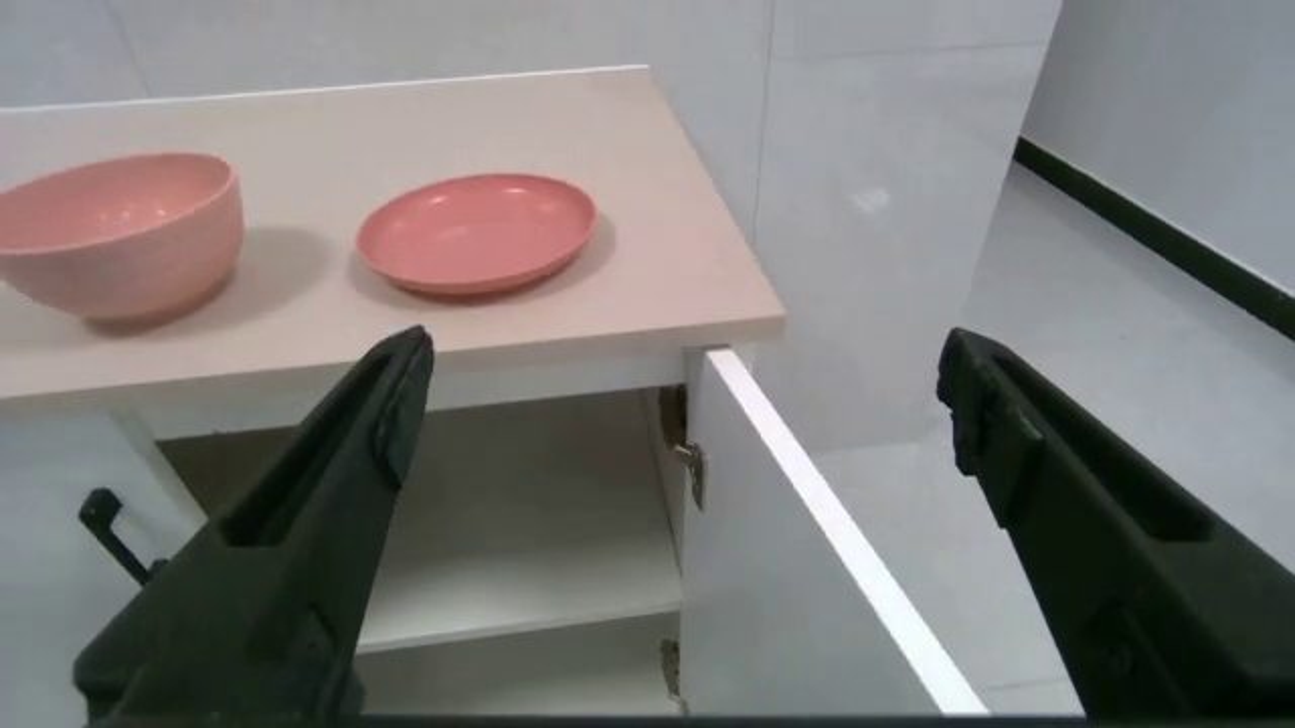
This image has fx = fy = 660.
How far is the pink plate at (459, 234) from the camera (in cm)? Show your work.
True span ≈ 16.2 cm
Edges: (359, 234), (589, 234)
Span in pixels = 589 − 359 = 230 px
Distance = focal length × true span ÷ span in pixels = 660 × 16.2 ÷ 230 = 46.5 cm
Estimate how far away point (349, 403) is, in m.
0.100
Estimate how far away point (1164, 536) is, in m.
0.081
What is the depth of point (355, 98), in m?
0.743
